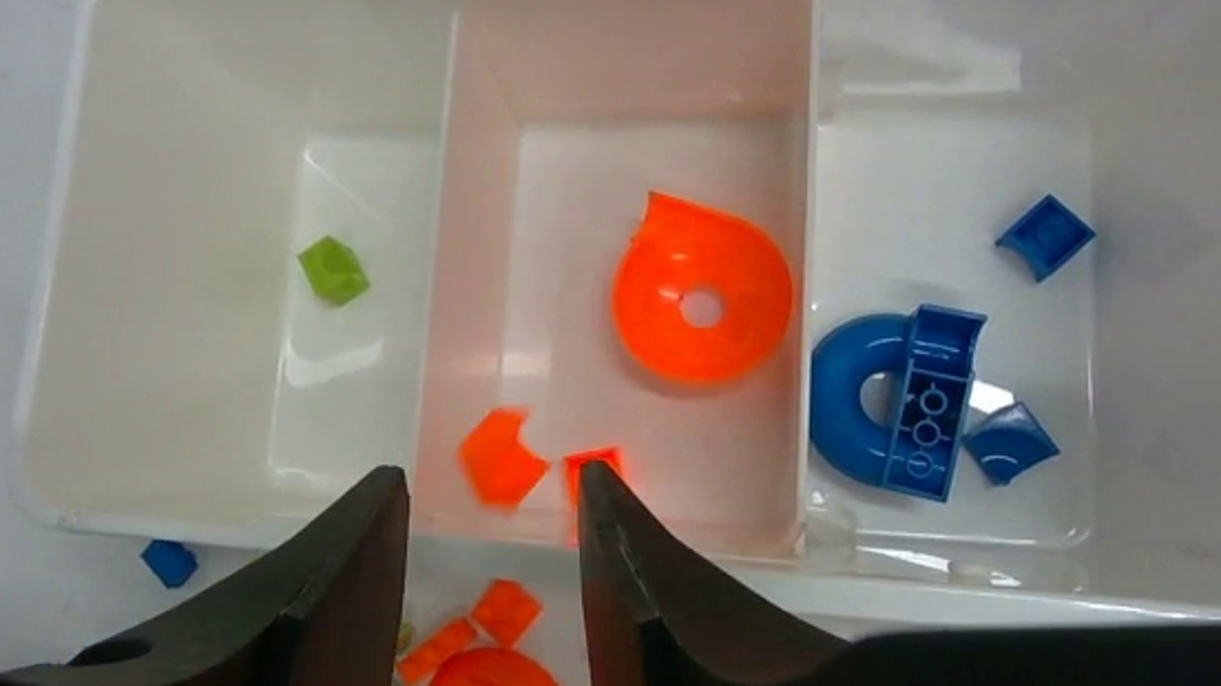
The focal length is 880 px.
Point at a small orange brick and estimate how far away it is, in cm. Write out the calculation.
Location: (505, 611)
Edge pixels: (487, 632), (526, 590)
Apparent size = sqrt((526 - 487)^2 + (632 - 590)^2) = 57 px
Actual size ≈ 1.7 cm
Depth = focal length * actual size / apparent size = 880 * 1.7 / 57 = 26.2 cm
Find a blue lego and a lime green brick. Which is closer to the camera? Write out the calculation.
Blue lego: at (1045, 235), depth ≈ 22.9 cm
Lime green brick: at (337, 279), depth ≈ 27.4 cm
Depths: 22.9 < 27.4
Closer to the camera: blue lego
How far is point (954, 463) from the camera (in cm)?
21.3
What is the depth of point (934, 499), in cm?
21.3
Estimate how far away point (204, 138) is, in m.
0.256
